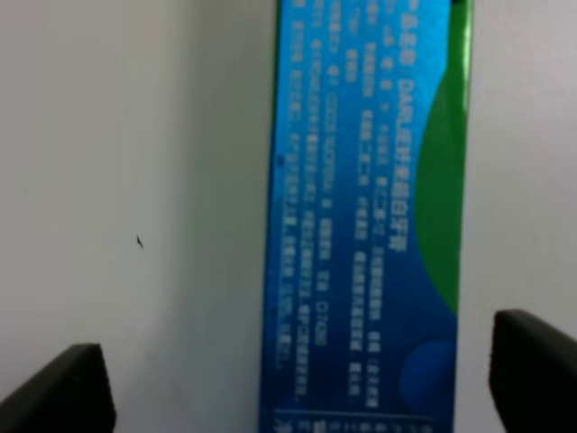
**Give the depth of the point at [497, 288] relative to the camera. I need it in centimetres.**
About 16.5 centimeters.

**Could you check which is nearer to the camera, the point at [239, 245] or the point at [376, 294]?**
The point at [376, 294].

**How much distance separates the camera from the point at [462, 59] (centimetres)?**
About 12.1 centimeters.

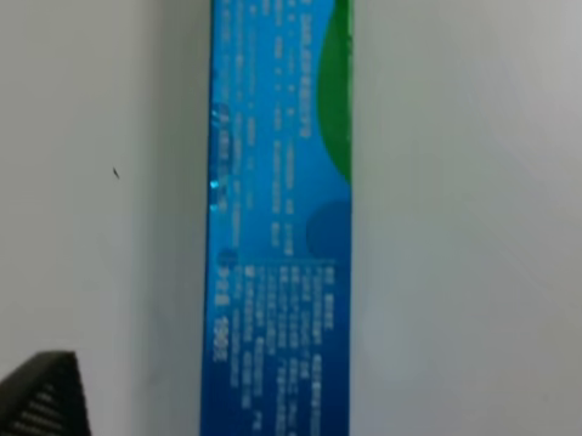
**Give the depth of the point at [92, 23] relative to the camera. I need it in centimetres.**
About 27.2 centimeters.

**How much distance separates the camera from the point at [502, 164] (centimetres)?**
About 26.2 centimeters.

